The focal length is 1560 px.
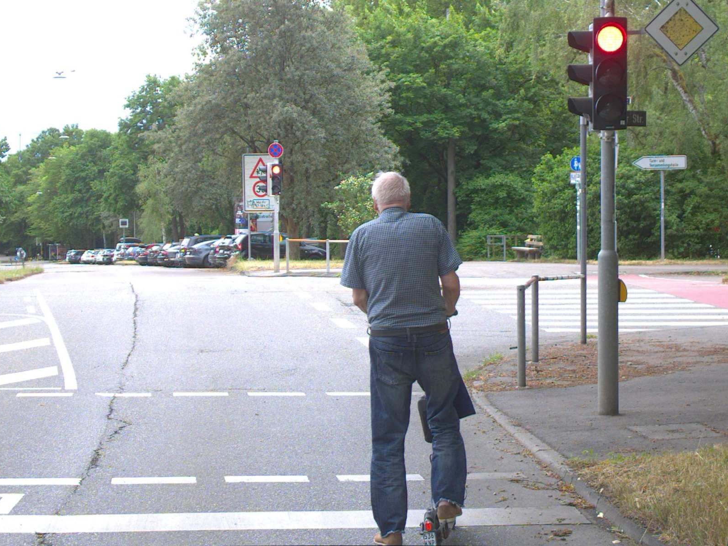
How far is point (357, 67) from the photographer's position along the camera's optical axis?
174ft

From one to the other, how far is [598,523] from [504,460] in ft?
7.40

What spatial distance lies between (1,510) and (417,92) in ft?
173

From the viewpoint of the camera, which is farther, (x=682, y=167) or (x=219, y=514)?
(x=682, y=167)

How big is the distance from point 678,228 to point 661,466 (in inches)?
1394

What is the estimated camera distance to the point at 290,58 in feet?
168

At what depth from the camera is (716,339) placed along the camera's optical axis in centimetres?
2072

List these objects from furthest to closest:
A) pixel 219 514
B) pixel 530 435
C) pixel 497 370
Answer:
pixel 497 370
pixel 530 435
pixel 219 514

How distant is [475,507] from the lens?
315 inches

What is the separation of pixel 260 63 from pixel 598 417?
4022 cm

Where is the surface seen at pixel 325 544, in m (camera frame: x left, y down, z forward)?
(0.19, 1.35, 7.78)

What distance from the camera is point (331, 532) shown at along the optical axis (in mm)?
8073

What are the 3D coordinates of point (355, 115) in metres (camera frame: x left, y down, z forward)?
(0.29, -5.23, 52.01)

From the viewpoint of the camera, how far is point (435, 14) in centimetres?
6113

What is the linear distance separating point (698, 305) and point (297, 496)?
18910mm

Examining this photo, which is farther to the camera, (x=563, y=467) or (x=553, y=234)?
(x=553, y=234)

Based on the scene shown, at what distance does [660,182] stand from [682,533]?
35.5 metres

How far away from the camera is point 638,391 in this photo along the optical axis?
46.9ft

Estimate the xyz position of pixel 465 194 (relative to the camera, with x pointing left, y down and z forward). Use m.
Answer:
(-4.06, -3.12, 62.65)

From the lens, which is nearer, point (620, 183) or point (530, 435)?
point (530, 435)

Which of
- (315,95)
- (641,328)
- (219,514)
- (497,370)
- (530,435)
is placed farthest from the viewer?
(315,95)

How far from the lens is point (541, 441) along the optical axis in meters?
11.4

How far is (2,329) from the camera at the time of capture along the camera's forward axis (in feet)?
70.8
